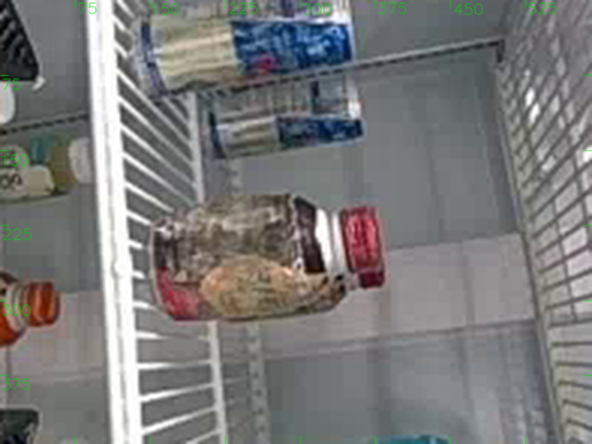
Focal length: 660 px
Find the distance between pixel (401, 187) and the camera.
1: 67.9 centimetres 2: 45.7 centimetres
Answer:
1
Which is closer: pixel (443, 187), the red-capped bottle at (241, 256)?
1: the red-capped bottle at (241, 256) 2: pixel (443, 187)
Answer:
1
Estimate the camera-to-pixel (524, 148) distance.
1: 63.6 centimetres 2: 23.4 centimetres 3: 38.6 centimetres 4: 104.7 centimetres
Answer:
1
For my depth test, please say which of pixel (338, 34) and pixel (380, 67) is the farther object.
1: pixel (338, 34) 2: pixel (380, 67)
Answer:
2
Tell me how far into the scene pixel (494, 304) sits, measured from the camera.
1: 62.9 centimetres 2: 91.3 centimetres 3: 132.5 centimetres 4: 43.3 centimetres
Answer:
1
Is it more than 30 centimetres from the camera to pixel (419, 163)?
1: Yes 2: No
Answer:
1
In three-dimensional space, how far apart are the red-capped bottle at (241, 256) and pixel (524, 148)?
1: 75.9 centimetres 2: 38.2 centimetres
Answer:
2
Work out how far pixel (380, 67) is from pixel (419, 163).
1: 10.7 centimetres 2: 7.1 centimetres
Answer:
1
